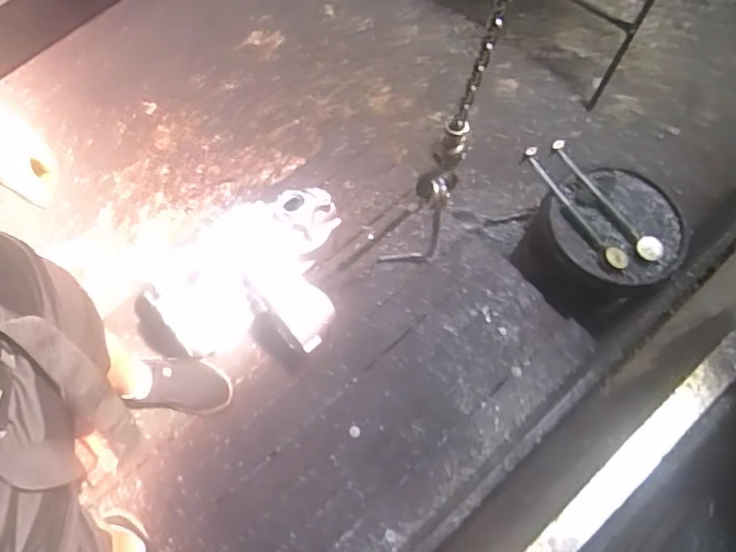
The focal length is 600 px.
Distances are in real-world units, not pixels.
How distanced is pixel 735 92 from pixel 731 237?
2.763ft

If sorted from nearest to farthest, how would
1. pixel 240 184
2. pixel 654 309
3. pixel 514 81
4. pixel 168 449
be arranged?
pixel 168 449, pixel 654 309, pixel 240 184, pixel 514 81

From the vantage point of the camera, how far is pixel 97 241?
1.65 meters

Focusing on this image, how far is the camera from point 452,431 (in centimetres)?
136.8

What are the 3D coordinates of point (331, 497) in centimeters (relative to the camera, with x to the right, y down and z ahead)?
(-8.4, 45.6, 129.6)

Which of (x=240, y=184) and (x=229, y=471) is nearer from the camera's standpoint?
(x=229, y=471)

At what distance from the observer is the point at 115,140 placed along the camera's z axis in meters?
1.76

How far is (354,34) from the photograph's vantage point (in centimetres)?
194.1

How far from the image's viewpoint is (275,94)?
1783 mm

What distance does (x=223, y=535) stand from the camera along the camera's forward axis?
1250mm

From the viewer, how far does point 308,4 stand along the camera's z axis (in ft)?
6.32

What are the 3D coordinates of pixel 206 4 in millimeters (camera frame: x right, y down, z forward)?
(-541, -917, 1906)

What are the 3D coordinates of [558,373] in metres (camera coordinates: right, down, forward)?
(0.407, 0.209, 1.436)

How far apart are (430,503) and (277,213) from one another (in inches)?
26.90

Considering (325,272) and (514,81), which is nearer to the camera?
(325,272)

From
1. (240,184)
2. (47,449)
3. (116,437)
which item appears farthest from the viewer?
(240,184)

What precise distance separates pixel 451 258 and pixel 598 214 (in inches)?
13.65

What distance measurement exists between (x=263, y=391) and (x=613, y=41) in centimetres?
163.2

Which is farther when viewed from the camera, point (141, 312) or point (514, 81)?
point (514, 81)

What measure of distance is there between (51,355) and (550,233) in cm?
124.8

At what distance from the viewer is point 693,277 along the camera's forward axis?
141.3cm

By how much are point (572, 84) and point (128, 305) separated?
1521mm

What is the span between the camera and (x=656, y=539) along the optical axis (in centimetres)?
98.7
